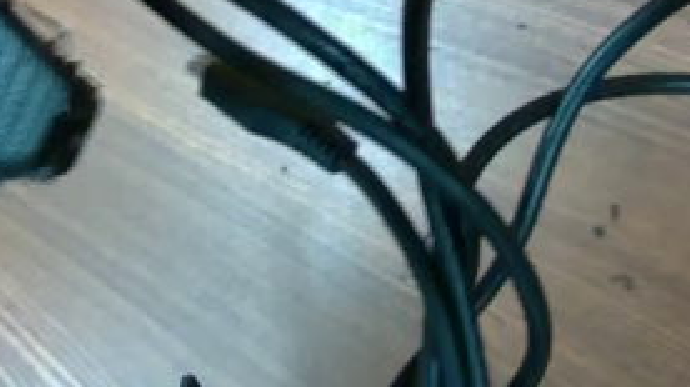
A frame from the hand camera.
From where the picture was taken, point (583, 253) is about thirty-three centimetres away.
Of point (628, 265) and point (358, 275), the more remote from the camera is point (358, 275).
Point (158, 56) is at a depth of forty-six centimetres.
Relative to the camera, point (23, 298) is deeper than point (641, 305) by fifteen centimetres.
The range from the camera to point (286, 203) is forty centimetres.
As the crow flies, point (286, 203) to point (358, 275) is five centimetres.
